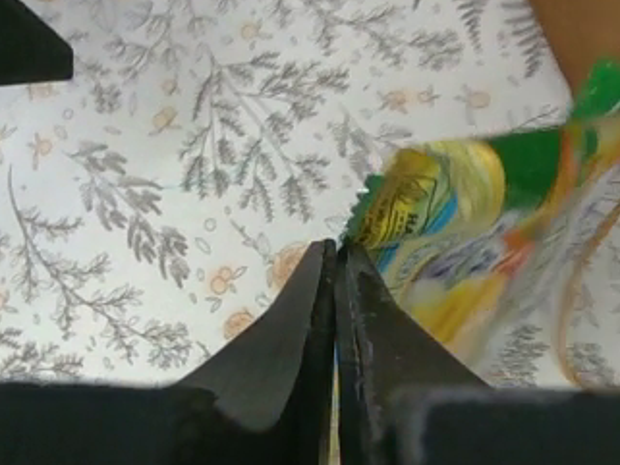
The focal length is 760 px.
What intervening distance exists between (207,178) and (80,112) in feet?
0.308

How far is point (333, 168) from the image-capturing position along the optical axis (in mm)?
382

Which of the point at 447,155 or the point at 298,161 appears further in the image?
the point at 298,161

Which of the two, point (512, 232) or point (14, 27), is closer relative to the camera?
point (512, 232)

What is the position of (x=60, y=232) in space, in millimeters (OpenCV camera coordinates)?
(-136, -1, 421)

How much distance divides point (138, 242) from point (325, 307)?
31.0 cm

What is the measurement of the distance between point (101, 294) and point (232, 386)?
0.340 metres

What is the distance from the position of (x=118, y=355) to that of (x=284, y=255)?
0.327 feet

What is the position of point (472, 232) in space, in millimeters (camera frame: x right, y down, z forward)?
(38, 0, 175)

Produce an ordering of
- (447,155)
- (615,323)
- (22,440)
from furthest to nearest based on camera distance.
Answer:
(615,323) → (447,155) → (22,440)

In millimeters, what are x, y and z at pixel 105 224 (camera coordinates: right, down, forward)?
(-110, -5, 413)

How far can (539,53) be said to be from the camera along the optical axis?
0.363 m

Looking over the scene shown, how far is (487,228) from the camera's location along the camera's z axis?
7.03 inches

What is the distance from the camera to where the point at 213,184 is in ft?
1.311

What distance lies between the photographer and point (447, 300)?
18.9 centimetres

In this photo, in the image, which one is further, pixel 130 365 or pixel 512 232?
pixel 130 365

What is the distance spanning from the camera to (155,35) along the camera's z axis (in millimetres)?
432

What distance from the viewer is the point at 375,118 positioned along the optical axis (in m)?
0.381

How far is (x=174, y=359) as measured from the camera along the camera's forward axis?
0.384 meters

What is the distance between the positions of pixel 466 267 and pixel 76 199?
291mm

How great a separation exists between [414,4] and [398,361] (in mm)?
333

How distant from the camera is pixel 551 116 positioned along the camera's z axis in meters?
0.355

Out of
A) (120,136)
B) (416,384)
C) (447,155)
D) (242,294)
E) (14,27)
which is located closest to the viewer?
(416,384)
